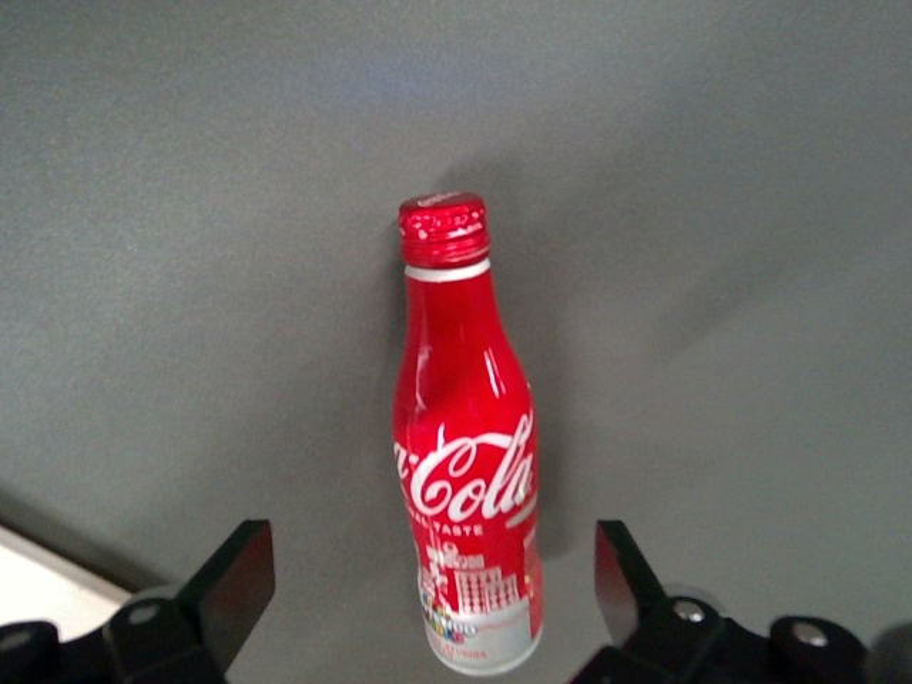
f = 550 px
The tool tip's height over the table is 6.9 cm.
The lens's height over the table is 19.2 cm.
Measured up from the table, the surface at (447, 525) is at 5.2 cm.
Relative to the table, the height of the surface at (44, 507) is 0.0 cm.
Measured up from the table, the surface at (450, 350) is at 4.3 cm.
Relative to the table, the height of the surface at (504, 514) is 5.2 cm.
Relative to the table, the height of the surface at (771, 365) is 0.0 cm.
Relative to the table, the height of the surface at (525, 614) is 4.7 cm.
